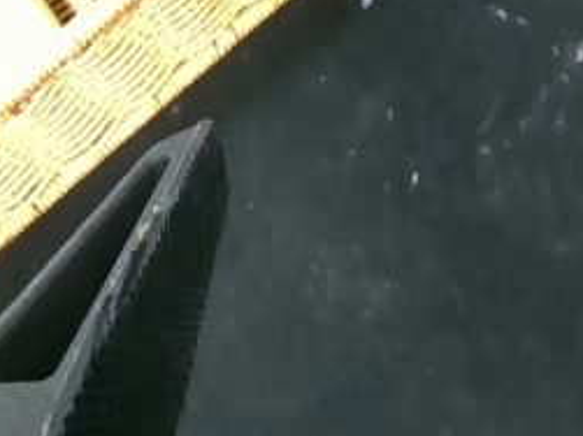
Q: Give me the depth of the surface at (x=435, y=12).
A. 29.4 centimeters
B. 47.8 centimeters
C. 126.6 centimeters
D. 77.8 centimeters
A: A
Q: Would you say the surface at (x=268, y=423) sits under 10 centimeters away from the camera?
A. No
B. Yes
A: A
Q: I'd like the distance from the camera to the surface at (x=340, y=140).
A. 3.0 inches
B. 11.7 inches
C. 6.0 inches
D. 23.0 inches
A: B
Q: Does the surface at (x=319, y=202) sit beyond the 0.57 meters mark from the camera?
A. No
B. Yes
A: A
